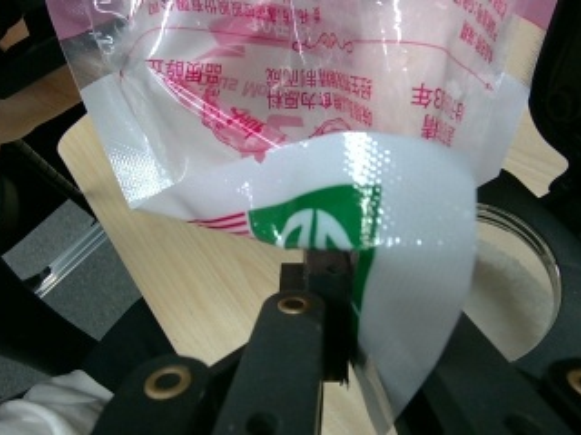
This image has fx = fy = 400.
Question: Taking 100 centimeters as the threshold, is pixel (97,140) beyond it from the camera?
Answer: No

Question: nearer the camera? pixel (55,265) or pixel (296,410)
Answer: pixel (296,410)

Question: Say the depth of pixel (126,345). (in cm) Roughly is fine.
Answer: 34

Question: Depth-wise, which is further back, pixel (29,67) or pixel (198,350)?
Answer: pixel (198,350)

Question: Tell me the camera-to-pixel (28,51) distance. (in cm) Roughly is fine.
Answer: 11

